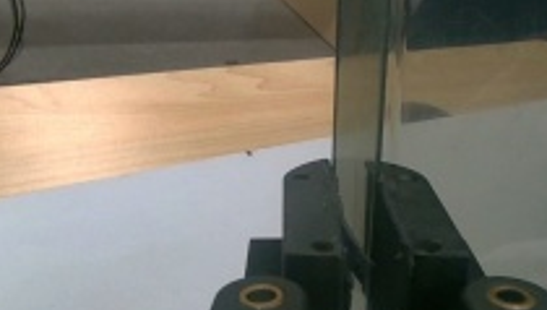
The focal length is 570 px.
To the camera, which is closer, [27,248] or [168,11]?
[27,248]

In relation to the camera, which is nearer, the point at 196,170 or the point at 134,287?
the point at 134,287

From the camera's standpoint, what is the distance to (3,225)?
196 millimetres

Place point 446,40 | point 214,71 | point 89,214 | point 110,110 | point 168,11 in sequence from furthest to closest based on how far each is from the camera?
1. point 168,11
2. point 214,71
3. point 110,110
4. point 89,214
5. point 446,40

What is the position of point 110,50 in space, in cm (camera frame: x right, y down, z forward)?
(-45.5, -28.9, 162.3)

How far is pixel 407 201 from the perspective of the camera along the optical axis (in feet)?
0.29

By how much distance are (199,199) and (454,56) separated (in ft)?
0.42

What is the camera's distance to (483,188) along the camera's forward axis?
5.98 inches

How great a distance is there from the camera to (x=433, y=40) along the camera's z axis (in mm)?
122

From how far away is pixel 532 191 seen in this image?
164mm

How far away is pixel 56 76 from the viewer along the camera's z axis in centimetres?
146.5

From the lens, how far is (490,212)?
6.19 inches

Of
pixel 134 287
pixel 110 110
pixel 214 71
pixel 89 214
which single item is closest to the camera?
pixel 134 287

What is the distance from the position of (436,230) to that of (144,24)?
1.80 metres

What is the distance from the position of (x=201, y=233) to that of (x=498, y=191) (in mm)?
109

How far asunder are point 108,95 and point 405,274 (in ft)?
0.84

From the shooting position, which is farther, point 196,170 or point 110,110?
point 110,110

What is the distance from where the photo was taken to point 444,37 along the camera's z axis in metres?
0.12

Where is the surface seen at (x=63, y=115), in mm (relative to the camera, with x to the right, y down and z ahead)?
(-103, -19, 283)

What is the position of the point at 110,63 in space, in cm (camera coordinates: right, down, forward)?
(-44.3, -24.6, 157.7)

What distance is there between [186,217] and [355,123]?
0.13m

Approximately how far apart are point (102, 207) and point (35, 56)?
1454 mm

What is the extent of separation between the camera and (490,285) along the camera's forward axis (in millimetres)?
71
